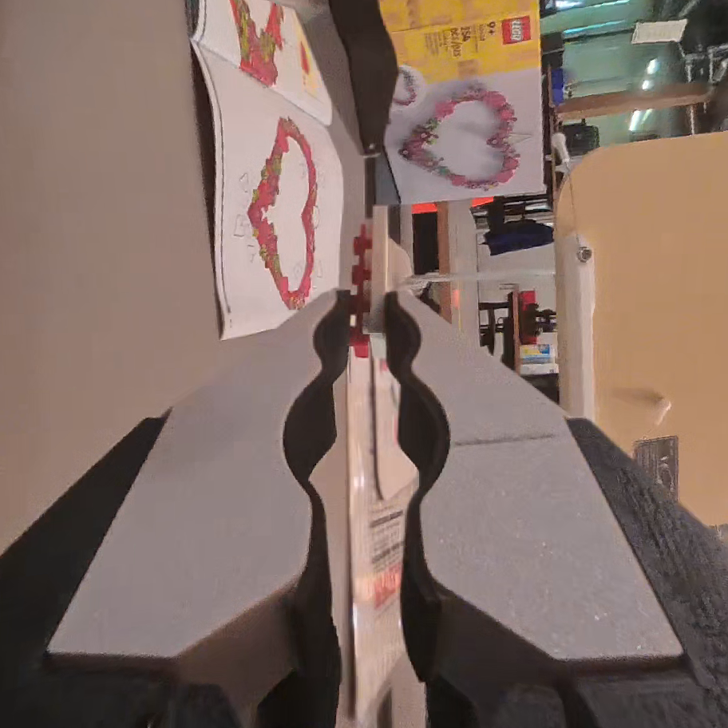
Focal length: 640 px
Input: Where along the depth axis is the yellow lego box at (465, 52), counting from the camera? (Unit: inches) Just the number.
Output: 19.2
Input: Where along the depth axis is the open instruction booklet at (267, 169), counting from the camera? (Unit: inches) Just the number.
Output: 12.4
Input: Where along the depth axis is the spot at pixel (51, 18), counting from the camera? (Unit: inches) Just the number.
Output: 7.4
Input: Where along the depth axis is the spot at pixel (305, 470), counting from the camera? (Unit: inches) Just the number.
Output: 4.2
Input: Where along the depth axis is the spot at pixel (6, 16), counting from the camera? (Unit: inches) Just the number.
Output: 6.8
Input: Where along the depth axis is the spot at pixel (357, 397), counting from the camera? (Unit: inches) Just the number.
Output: 18.6
